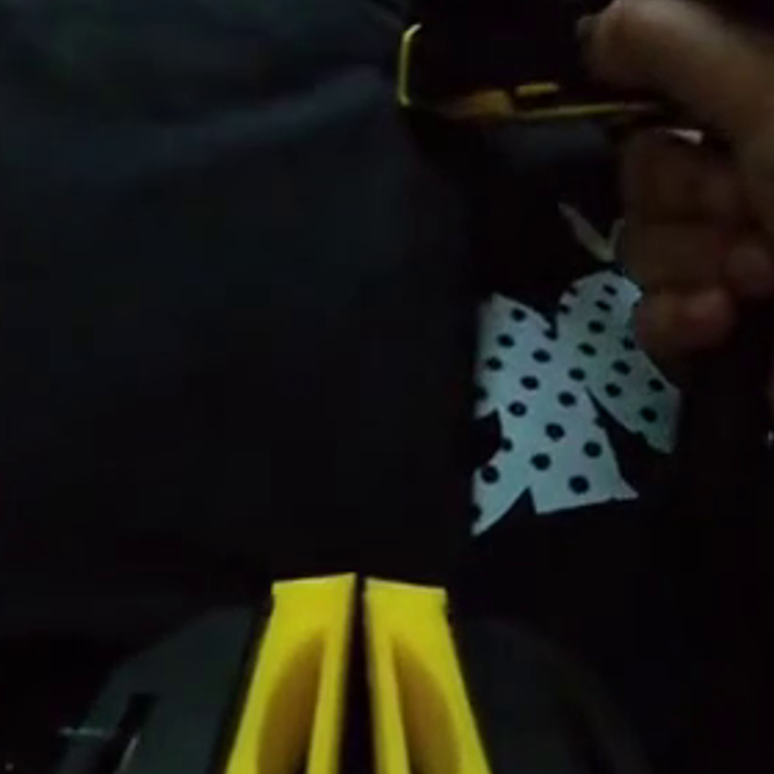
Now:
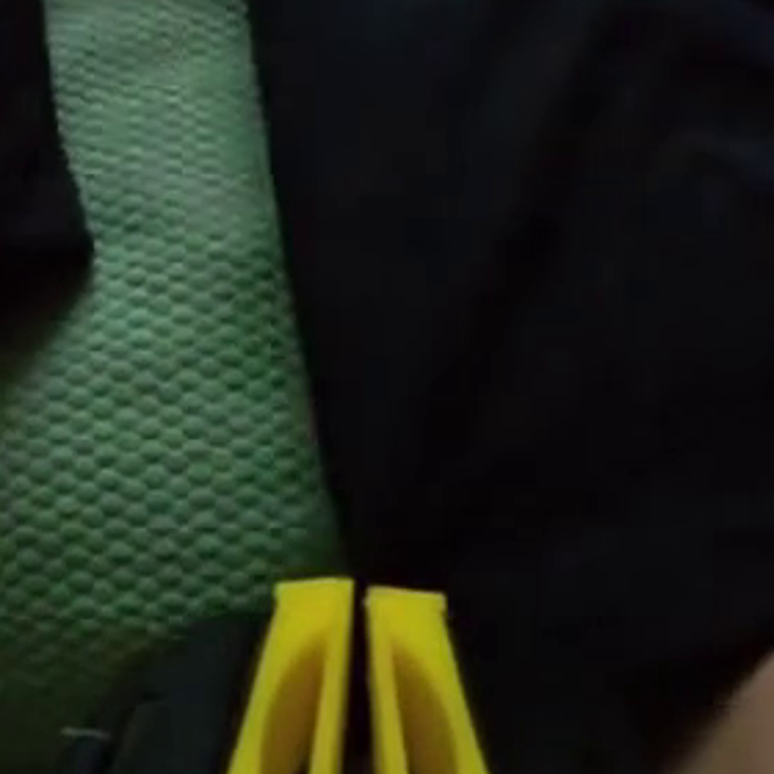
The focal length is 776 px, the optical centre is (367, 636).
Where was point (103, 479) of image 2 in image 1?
out of view
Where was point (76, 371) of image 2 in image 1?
out of view
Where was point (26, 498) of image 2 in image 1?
out of view
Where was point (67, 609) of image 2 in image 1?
out of view
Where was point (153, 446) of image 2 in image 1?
out of view
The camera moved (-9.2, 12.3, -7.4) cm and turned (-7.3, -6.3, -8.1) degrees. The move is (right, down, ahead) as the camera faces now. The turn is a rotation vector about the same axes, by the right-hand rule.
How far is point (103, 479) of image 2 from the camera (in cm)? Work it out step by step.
Match in image 1: out of view, so can't triangulate
Depth ~ 26.2 cm
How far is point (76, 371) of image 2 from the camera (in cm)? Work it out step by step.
Match in image 1: out of view, so can't triangulate
Depth ~ 26.1 cm
